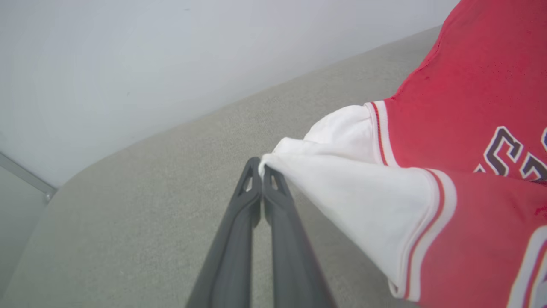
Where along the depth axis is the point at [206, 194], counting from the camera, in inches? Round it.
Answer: 10
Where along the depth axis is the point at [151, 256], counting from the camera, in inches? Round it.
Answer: 9
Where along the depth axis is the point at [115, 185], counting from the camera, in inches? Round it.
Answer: 13
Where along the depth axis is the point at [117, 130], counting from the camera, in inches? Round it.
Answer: 21
